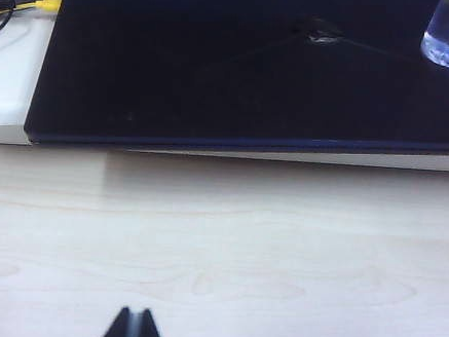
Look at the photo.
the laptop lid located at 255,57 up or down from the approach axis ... down
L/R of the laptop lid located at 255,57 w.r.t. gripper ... right
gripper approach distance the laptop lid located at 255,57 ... 0.212 m
